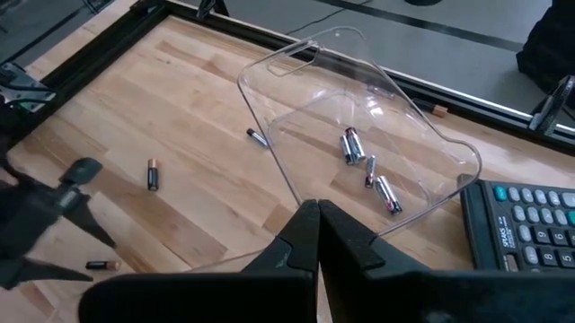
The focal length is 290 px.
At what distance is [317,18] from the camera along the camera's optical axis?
207.7cm

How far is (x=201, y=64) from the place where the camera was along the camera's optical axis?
21.78 inches

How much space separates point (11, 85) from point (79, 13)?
2659 millimetres

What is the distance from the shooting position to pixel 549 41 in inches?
53.34

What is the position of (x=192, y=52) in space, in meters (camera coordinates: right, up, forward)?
(-0.195, 0.218, 0.576)

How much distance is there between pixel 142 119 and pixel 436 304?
0.550 meters

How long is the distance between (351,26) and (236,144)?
1.846 metres

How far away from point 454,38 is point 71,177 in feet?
6.842

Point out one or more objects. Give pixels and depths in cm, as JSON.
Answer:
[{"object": "calculator", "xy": [526, 223], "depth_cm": 31.0}]

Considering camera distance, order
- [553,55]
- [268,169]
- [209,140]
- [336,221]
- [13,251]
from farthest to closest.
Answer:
[553,55], [209,140], [268,169], [13,251], [336,221]

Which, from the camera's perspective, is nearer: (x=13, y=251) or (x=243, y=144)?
(x=13, y=251)

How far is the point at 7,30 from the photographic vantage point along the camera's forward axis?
8.242 ft

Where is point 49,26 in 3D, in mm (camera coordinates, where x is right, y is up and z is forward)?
(-2067, 1162, 2473)

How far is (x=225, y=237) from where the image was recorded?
37.5cm

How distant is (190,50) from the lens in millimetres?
579

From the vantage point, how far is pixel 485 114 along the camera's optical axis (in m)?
0.393

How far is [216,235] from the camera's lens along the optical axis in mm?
377

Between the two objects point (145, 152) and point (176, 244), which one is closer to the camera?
point (176, 244)
